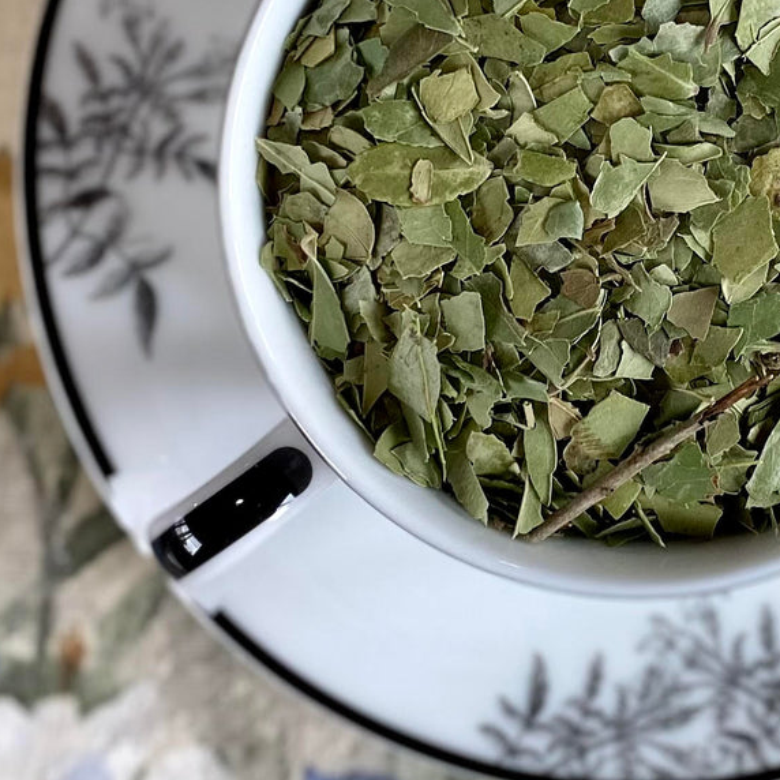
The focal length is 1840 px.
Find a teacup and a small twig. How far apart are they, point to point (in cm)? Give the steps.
Teacup: pixel (637, 558), depth ≈ 20.5 cm
Small twig: pixel (645, 460), depth ≈ 20.1 cm
Difference in the image plane ≈ 1.2 cm
Depth difference = 20.5 - 20.1 = 0.4 cm
Total distance = √(difference in the image plane² + depth difference²) = √(1.2² + 0.4²) = 1.3 cm
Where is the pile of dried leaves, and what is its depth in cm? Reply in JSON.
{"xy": [630, 175], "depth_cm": 19.4}
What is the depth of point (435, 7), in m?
0.200
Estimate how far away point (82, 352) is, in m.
0.241
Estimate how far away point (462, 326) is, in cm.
19.9
